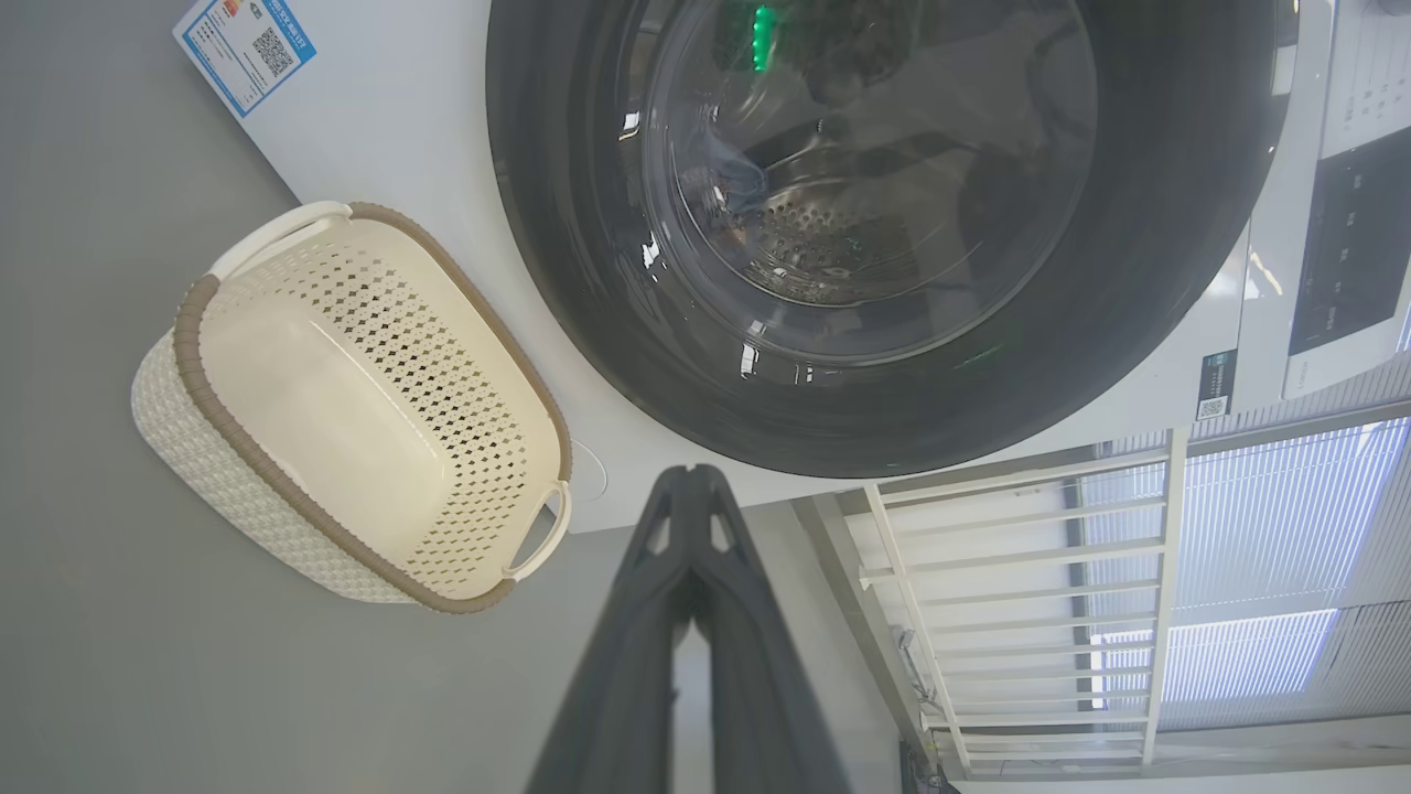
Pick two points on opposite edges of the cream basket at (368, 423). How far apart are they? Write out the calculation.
Physical size: about 23.6 cm
Opposite edges: (254, 538), (487, 305)
Size in pixels = sqrt((487 - 254)^2 + (538 - 305)^2) = 330 px
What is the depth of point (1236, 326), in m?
0.352
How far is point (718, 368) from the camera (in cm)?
43.2
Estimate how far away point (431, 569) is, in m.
0.446
